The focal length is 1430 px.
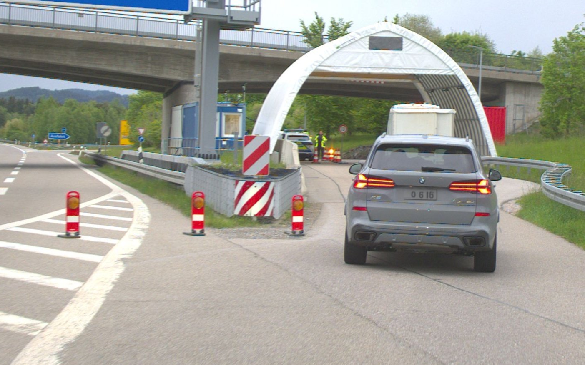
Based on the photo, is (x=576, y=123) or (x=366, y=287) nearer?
(x=366, y=287)

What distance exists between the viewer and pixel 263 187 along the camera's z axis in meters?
27.4

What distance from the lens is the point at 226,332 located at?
11.4 m

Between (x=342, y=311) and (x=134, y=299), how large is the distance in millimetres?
2061

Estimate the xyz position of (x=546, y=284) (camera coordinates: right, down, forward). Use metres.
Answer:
(3.08, 1.23, 17.26)

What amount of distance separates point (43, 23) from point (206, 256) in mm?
62123

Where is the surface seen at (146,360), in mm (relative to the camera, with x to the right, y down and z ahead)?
(-1016, 1236, 10037)

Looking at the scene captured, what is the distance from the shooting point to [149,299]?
1384 cm

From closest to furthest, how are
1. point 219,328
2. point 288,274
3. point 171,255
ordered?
1. point 219,328
2. point 288,274
3. point 171,255

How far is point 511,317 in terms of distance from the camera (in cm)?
1358

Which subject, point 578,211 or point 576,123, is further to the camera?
point 576,123

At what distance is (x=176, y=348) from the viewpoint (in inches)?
416

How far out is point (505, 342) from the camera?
11.6m

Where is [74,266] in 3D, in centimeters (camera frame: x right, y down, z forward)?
(-261, 100, 1724)

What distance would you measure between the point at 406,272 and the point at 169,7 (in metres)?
23.6

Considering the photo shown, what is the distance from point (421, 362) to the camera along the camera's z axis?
1009 cm

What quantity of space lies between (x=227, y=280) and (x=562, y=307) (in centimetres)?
373

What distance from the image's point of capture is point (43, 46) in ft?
258

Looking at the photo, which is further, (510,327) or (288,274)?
(288,274)

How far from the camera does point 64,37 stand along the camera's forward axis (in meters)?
77.5

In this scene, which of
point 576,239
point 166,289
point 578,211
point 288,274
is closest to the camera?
point 166,289

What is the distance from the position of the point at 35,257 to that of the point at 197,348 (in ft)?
26.9

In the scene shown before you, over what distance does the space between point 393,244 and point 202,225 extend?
10127mm
